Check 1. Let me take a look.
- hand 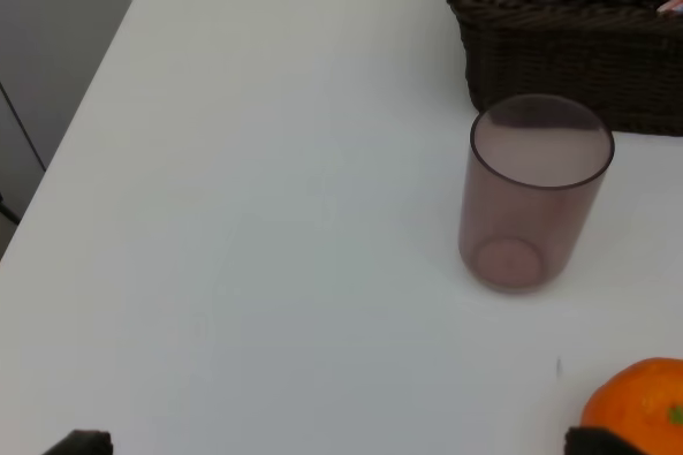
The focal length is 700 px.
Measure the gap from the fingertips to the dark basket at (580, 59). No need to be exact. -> Roughly 34 cm.
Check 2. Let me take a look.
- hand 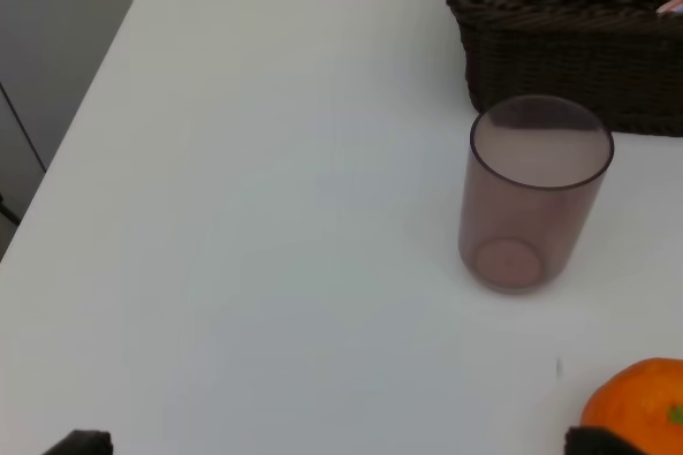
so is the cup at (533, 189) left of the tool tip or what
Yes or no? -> No.
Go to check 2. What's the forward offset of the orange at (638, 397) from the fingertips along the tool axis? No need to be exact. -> Roughly 17 cm.
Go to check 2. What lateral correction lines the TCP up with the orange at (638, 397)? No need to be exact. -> 14 cm right.
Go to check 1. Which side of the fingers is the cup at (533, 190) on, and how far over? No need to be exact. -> 9 cm right.
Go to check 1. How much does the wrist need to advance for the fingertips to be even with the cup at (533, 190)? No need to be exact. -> Roughly 20 cm.
